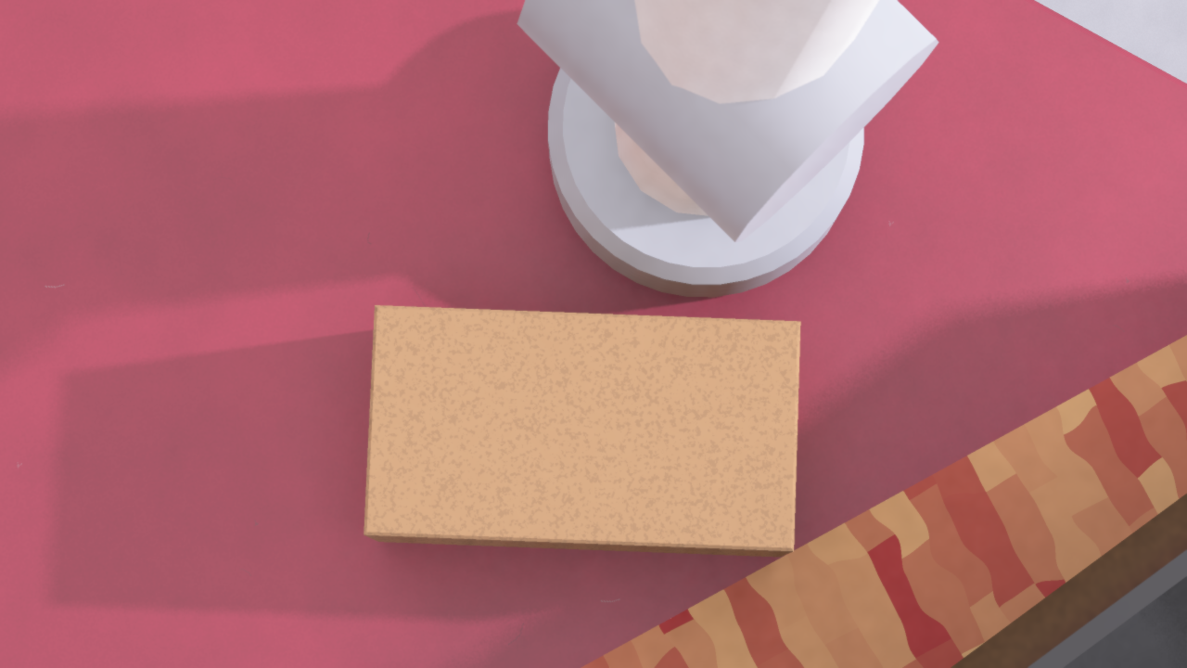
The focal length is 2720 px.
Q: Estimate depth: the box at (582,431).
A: Approximately 69.6 cm.
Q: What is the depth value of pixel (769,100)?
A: 58.0 cm or so.
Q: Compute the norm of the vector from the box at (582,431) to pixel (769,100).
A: About 14.4 cm.
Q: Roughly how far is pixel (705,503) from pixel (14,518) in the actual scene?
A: It comes to 19.4 cm.
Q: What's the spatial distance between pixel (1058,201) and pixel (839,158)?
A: Close to 7.3 cm.
